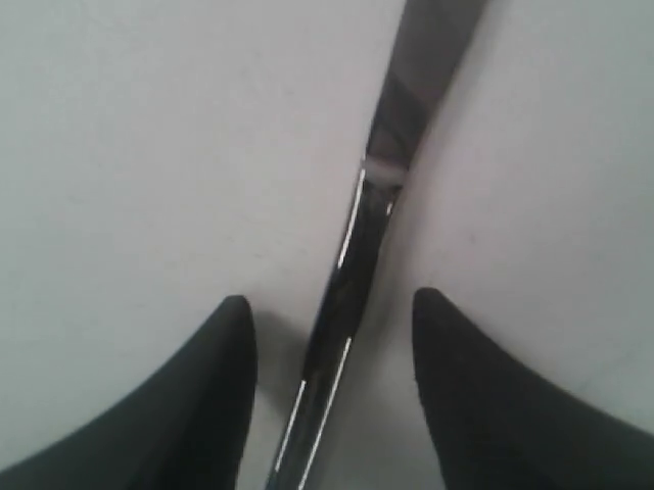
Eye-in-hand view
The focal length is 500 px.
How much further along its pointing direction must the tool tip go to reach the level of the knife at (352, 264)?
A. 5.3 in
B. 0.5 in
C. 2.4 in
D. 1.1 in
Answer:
B
